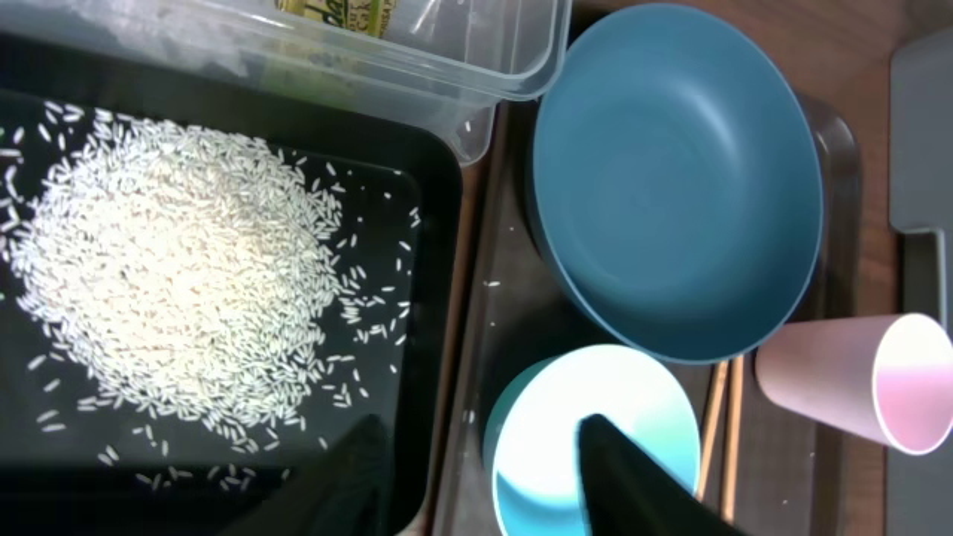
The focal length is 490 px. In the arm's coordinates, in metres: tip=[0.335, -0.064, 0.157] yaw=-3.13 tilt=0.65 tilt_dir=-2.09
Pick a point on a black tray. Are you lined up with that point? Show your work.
Black tray: pixel (57, 483)
Going straight down, the gripper lands at: (361, 361)
Gap right in the picture ≈ -0.125 m
Gap up in the picture ≈ -0.048 m
Picture right, in the arm's axes = (cos(yaw), sin(yaw)) = (cos(-3.13), sin(-3.13)) = (-1.000, -0.012)
Picture up, in the arm's axes = (-sin(yaw), cos(yaw)) = (0.012, -1.000)
Move = gap right * picture right + gap up * picture up = -0.125 * (-1.000, -0.012) + (-0.048) * (0.012, -1.000) = (0.124, 0.050) m
Goal = tip + move = (0.335, -0.064) + (0.124, 0.050) = (0.459, -0.014) m
Length of the move = sqrt(0.124^2 + 0.050^2) = 0.134 m
Lined up (within 0.02 m)? 0.134 >= 0.02, so no
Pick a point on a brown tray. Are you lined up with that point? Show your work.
Brown tray: pixel (524, 320)
Going straight down, the gripper lands at: (361, 361)
Gap right in the picture ≈ 0.091 m
Gap up in the picture ≈ 0.022 m
Picture right, in the arm's axes = (cos(yaw), sin(yaw)) = (cos(-3.13), sin(-3.13)) = (-1.000, -0.012)
Picture up, in the arm's axes = (-sin(yaw), cos(yaw)) = (0.012, -1.000)
Move = gap right * picture right + gap up * picture up = 0.091 * (-1.000, -0.012) + 0.022 * (0.012, -1.000) = (-0.091, -0.023) m
Goal = tip + move = (0.335, -0.064) + (-0.091, -0.023) = (0.244, -0.087) m
Length of the move = sqrt((-0.091)^2 + (-0.023)^2) = 0.094 m
Lined up (within 0.02 m)? 0.094 >= 0.02, so no
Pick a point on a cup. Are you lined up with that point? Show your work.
Cup: pixel (852, 371)
Going straight down, the gripper lands at: (361, 361)
Gap right in the picture ≈ 0.258 m
Gap up in the picture ≈ -0.005 m
Picture right, in the arm's axes = (cos(yaw), sin(yaw)) = (cos(-3.13), sin(-3.13)) = (-1.000, -0.012)
Picture up, in the arm's axes = (-sin(yaw), cos(yaw)) = (0.012, -1.000)
Move = gap right * picture right + gap up * picture up = 0.258 * (-1.000, -0.012) + (-0.005) * (0.012, -1.000) = (-0.258, 0.002) m
Goal = tip + move = (0.335, -0.064) + (-0.258, 0.002) = (0.077, -0.062) m
Length of the move = sqrt((-0.258)^2 + 0.002^2) = 0.258 m
Lined up (within 0.02 m)? 0.258 >= 0.02, so no
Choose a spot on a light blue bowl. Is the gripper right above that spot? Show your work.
Light blue bowl: pixel (606, 380)
Going straight down, the gripper lands at: (361, 361)
Gap right in the picture ≈ 0.135 m
Gap up in the picture ≈ -0.012 m
Picture right, in the arm's axes = (cos(yaw), sin(yaw)) = (cos(-3.13), sin(-3.13)) = (-1.000, -0.012)
Picture up, in the arm's axes = (-sin(yaw), cos(yaw)) = (0.012, -1.000)
Move = gap right * picture right + gap up * picture up = 0.135 * (-1.000, -0.012) + (-0.012) * (0.012, -1.000) = (-0.135, 0.010) m
Goal = tip + move = (0.335, -0.064) + (-0.135, 0.010) = (0.200, -0.054) m
Length of the move = sqrt((-0.135)^2 + 0.010^2) = 0.135 m
Lined up (within 0.02 m)? 0.135 >= 0.02, so no
